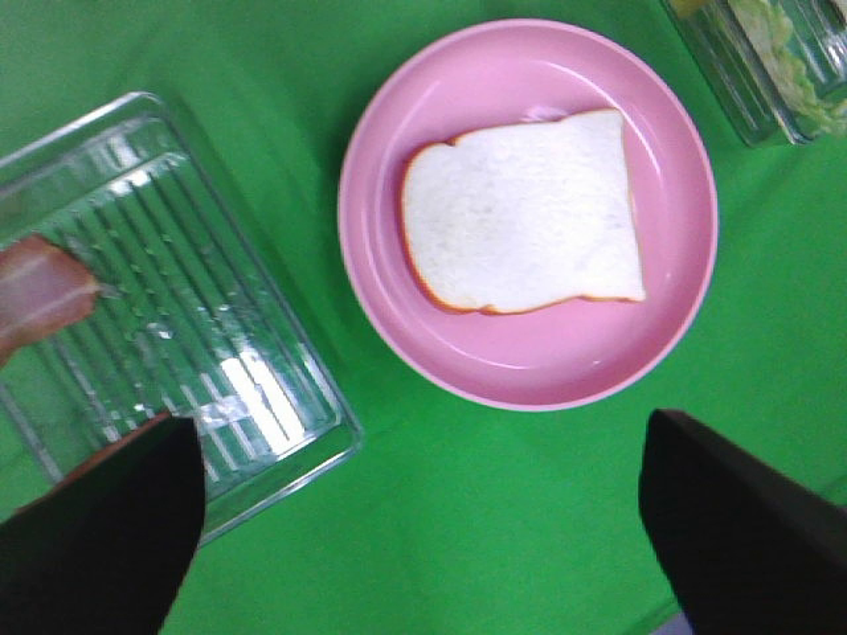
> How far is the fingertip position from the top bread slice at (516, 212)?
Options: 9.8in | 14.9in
9.8in
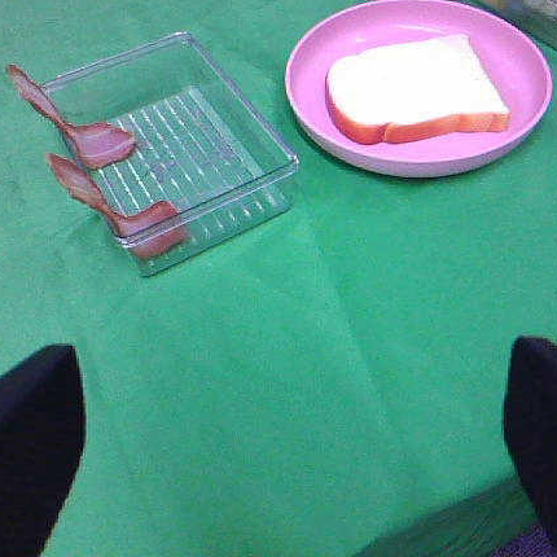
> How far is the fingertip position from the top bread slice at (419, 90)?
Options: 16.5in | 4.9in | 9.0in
16.5in
